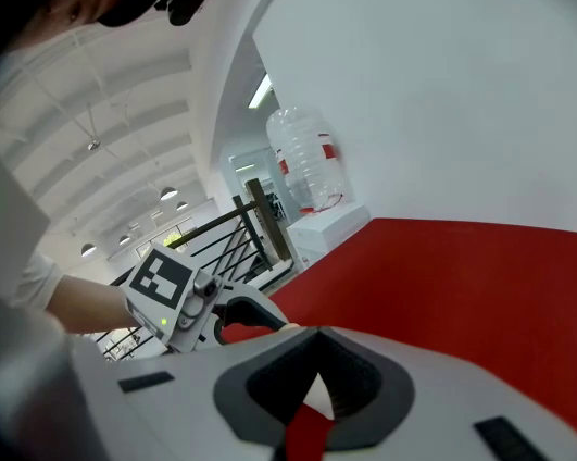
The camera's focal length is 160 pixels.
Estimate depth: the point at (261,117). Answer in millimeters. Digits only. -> 4285
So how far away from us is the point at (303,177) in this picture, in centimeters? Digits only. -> 65.5
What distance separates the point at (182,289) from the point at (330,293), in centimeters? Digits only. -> 32.8
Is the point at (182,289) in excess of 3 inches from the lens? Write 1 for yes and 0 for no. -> 1
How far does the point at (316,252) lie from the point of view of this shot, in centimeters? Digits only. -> 67.8
